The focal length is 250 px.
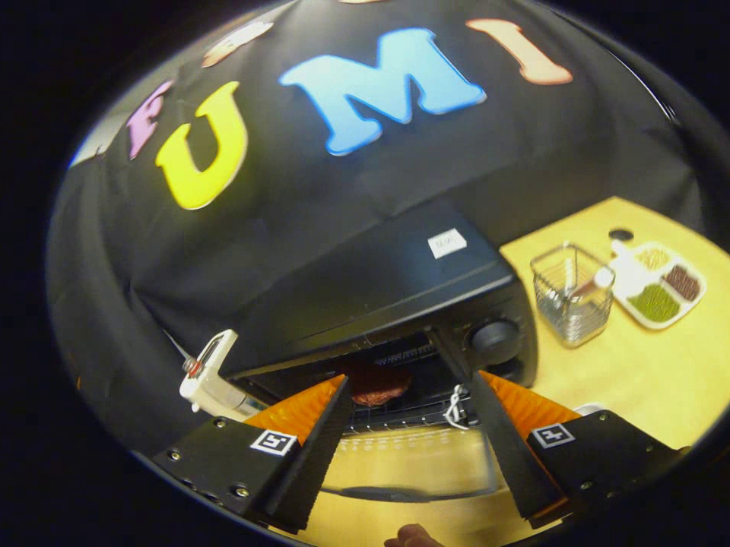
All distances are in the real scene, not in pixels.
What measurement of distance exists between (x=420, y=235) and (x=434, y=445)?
277 mm

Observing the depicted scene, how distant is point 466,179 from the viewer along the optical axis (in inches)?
16.06

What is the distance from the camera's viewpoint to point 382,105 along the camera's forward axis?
1.177 ft

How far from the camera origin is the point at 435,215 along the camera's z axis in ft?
0.980

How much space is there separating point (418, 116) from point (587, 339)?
498 millimetres

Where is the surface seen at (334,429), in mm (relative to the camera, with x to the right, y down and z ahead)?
(-19, 87, 97)

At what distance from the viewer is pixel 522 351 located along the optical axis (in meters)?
0.161

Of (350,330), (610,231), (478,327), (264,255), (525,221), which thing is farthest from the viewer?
(264,255)

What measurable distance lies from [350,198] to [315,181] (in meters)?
0.083

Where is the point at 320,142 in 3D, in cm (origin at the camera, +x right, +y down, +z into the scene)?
(-9.8, -28.8, 40.8)

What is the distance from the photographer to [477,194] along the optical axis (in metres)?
0.417

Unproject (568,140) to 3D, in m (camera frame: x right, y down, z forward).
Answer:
(0.417, -0.341, 0.305)

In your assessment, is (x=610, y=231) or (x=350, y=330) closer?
(x=350, y=330)

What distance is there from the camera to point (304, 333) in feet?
0.678

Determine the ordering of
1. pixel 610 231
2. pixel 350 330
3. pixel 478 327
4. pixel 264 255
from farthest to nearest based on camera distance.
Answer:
pixel 264 255 > pixel 610 231 > pixel 350 330 > pixel 478 327

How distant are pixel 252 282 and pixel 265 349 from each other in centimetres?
37.3

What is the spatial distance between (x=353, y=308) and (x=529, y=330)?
143 mm

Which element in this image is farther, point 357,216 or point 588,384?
point 357,216

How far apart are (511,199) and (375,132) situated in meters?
0.310

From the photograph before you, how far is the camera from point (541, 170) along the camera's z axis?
1.187 feet

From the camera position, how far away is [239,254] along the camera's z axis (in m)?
0.521

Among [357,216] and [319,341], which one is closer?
[319,341]

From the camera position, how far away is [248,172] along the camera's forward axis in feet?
1.448
